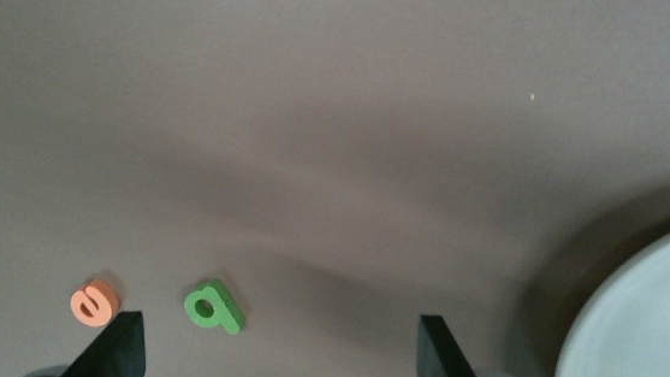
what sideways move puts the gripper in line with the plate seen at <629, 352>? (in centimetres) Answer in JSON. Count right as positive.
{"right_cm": 16.8}
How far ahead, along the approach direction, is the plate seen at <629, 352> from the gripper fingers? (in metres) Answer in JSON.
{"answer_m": 0.060}
